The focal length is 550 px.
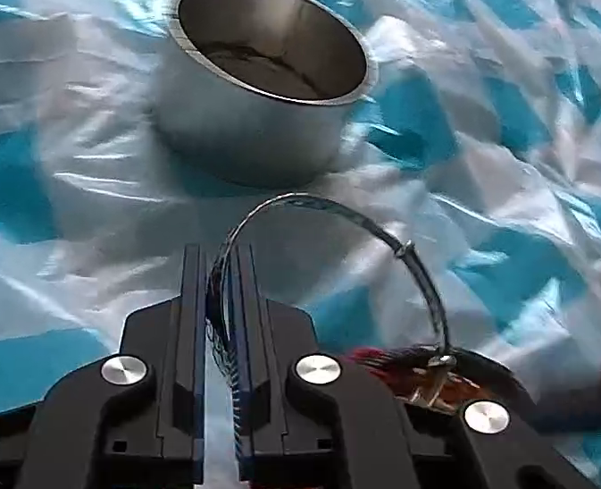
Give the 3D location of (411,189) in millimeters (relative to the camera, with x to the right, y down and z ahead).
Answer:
(57, -27, 280)

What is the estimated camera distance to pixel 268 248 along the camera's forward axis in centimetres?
22.5

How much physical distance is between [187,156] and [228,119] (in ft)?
0.099

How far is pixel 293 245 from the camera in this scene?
0.229 m

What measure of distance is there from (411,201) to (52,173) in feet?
0.558

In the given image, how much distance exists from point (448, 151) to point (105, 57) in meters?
0.191

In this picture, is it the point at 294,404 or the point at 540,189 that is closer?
the point at 294,404

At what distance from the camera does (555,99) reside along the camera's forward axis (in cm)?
38.6

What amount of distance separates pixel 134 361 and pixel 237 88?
0.148 metres

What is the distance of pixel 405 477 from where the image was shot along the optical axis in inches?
2.60

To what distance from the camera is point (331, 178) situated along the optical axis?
261mm

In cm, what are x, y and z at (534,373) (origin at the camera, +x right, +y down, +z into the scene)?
(10.3, 6.0, 22.4)

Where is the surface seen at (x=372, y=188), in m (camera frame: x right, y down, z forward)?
(0.035, -0.026, 0.263)

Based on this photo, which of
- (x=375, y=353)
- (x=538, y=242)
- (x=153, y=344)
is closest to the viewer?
(x=153, y=344)

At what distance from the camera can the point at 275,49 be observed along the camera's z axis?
281mm

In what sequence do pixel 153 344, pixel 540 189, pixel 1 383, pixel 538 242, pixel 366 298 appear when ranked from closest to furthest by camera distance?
pixel 153 344, pixel 1 383, pixel 366 298, pixel 538 242, pixel 540 189

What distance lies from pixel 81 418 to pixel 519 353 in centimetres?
20.4

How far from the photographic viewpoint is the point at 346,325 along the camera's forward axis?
21.8 centimetres

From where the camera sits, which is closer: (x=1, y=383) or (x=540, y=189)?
(x=1, y=383)

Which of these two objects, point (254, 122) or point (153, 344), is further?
point (254, 122)

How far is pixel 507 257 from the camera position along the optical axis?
0.871ft

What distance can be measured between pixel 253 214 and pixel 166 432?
0.470 ft

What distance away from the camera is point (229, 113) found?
8.55 inches
